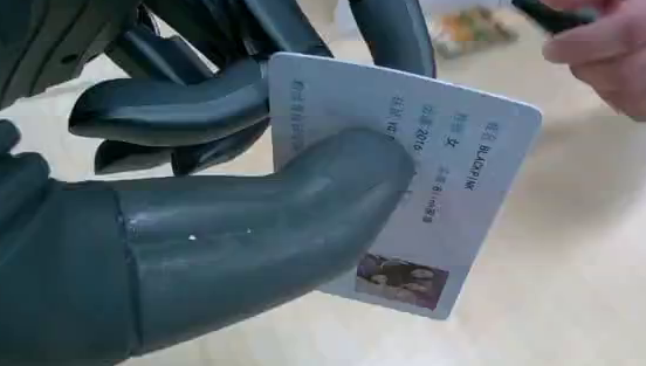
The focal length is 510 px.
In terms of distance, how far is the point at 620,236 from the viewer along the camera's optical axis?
31.9cm

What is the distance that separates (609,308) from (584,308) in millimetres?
16

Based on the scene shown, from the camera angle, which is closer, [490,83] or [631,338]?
[631,338]

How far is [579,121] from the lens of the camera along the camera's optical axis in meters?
0.39

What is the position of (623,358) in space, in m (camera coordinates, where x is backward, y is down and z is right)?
(-0.263, 0.094, 0.161)

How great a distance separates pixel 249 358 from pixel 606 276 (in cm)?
21.4

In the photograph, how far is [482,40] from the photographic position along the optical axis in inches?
17.34

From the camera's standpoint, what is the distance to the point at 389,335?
0.844 ft

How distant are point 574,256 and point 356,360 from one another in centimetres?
15.5

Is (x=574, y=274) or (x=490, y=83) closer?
(x=574, y=274)

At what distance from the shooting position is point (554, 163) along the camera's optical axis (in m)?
0.36

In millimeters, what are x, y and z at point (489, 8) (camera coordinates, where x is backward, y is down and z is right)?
(-481, -172, 165)

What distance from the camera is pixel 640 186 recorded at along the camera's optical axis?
1.156 ft

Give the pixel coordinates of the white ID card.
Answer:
(448,194)

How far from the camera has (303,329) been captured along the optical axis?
0.25 m

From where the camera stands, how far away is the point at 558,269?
296 millimetres

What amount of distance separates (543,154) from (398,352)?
195 mm

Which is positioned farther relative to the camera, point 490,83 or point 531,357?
point 490,83
